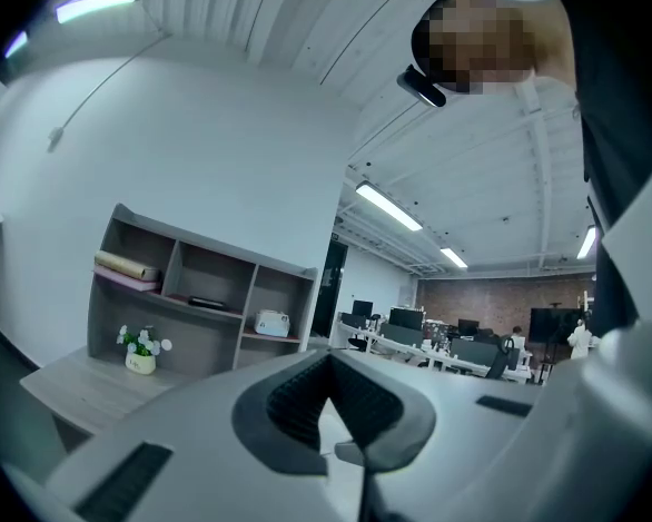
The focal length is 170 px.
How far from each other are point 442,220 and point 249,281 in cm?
314.7

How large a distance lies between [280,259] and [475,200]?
2.714 m

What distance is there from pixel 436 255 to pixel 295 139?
14.194 ft

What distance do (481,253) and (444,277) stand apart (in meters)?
1.411

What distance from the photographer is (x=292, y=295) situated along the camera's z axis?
0.773 metres

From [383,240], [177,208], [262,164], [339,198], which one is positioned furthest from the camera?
[383,240]

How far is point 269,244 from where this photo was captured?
29.49 inches

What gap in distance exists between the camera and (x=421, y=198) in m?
2.253

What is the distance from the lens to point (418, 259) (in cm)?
399.7

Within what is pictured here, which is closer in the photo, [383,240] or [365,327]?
[365,327]

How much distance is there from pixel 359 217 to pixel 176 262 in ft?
9.481

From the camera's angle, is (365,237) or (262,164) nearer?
(262,164)

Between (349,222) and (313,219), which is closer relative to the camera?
(313,219)

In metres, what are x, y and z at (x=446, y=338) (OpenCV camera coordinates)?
(1.725, 1.088, 1.943)

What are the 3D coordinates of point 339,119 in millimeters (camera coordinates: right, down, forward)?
(106, -1079, 1075)

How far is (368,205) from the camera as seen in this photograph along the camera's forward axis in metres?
2.711

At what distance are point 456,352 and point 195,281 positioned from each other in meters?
2.486

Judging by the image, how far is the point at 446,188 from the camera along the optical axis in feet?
6.209

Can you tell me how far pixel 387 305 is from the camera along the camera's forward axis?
448.5 centimetres

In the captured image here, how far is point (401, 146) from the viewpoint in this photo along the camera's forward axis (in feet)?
5.070

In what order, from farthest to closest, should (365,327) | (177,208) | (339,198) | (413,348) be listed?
(365,327)
(339,198)
(413,348)
(177,208)

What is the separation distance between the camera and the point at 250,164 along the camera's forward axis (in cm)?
73.0

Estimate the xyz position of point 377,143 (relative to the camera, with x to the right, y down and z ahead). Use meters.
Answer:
(0.558, -1.289, 1.591)
